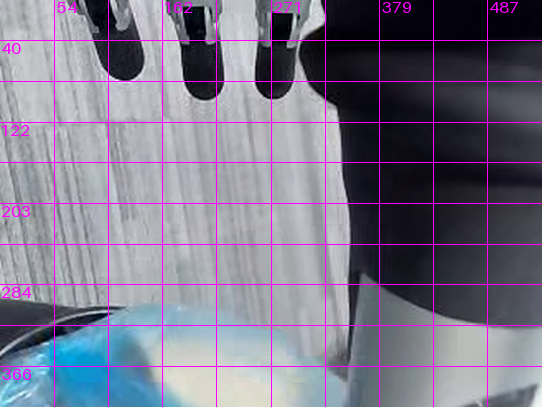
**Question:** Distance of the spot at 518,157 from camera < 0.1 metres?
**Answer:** yes

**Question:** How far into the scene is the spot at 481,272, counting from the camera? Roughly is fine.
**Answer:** 0.07 metres.

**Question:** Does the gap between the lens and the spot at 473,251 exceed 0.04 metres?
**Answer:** yes

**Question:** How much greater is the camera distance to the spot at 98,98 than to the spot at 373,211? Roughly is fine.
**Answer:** 0.55 metres more distance.

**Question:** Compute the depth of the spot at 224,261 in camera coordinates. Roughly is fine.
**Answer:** The depth is 0.76 metres.

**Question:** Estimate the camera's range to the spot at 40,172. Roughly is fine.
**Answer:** The camera is 0.58 metres from the spot at 40,172.

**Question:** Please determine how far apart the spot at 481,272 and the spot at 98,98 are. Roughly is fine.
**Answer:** The distance is about 0.62 metres.

